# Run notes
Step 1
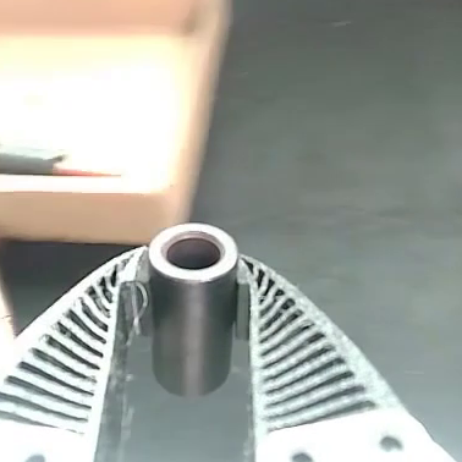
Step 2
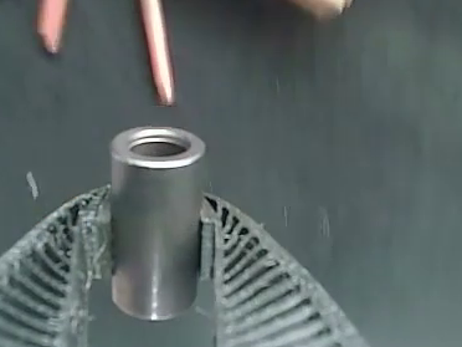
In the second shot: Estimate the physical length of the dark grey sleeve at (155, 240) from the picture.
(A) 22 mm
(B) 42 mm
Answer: B
